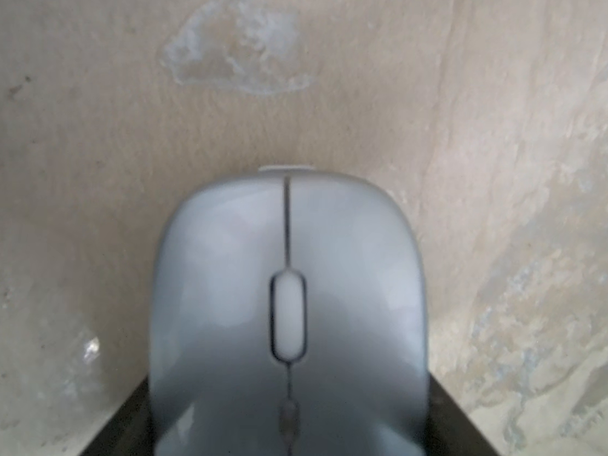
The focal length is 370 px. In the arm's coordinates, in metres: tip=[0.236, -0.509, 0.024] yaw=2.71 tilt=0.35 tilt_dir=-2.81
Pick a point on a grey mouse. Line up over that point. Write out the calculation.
Grey mouse: at (290, 378)
Going straight down, the gripper lands at: (291, 376)
Gap right in the image: about -0.006 m
Gap up in the image: about 0.021 m
Image right, in the arm's axes = (cos(yaw), sin(yaw)) = (cos(2.71), sin(2.71)) = (-0.908, 0.418)
Image up, in the arm's axes = (-sin(yaw), cos(yaw)) = (-0.418, -0.908)
Move = gap right * image right + gap up * image up = -0.006 * (-0.908, 0.418) + 0.021 * (-0.418, -0.908) = (-0.003, -0.022) m
Target = tip + move = (0.236, -0.509) + (-0.003, -0.022) = (0.233, -0.531) m
Distance to move = sqrt((-0.003)^2 + (-0.022)^2) = 0.022 m
Lined up already (within 0.02 m)? 0.022 >= 0.02, so no
